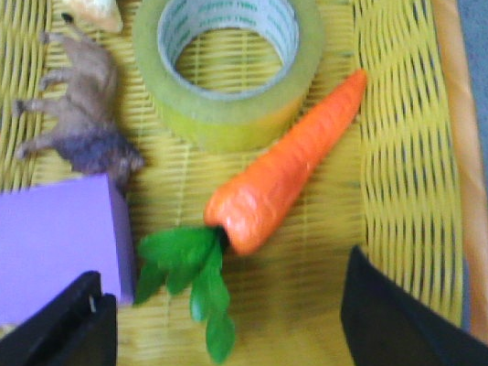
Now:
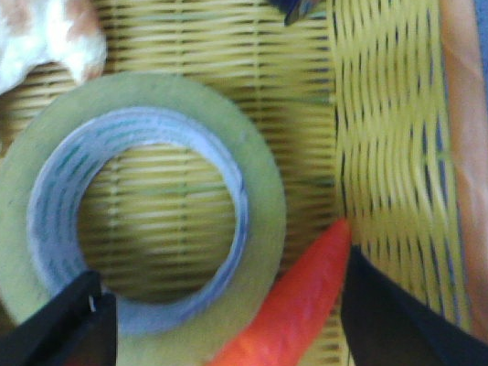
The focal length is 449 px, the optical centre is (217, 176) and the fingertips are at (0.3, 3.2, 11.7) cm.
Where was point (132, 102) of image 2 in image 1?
out of view
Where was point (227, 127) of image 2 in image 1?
out of view
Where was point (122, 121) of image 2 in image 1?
out of view
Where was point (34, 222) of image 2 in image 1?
[161, 37]
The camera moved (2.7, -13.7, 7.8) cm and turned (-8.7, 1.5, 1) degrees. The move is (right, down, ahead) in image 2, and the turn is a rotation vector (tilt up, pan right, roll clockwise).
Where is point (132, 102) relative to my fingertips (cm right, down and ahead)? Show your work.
In image 1: out of view, so can't triangulate
Estimated depth: about 17.6 cm
Right of the camera = (x - centre x) * depth / focal length = (132 - 217) * 17.6 / 449 = -3.3 cm
Down from the camera = (y - centre y) * depth / focal length = (102 - 176) * 17.6 / 449 = -2.9 cm
From the fingertips = (right, down, depth) - fingertips = (-3.3, -2.9, 17.6) - (0.3, 3.2, 11.7) = (-3.6, -6.1, 5.9) cm
Between the fingers? no
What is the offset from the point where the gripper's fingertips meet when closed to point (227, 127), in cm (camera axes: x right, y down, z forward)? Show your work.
In image 1: out of view, so can't triangulate
Estimated depth: about 17.4 cm
Right of the camera = (x - centre x) * depth / focal length = (227 - 217) * 17.4 / 449 = 0.4 cm
Down from the camera = (y - centre y) * depth / focal length = (127 - 176) * 17.4 / 449 = -1.9 cm
From the fingertips = (right, down, depth) - fingertips = (0.4, -1.9, 17.4) - (0.3, 3.2, 11.7) = (0.1, -5.1, 5.7) cm
Between the fingers? no
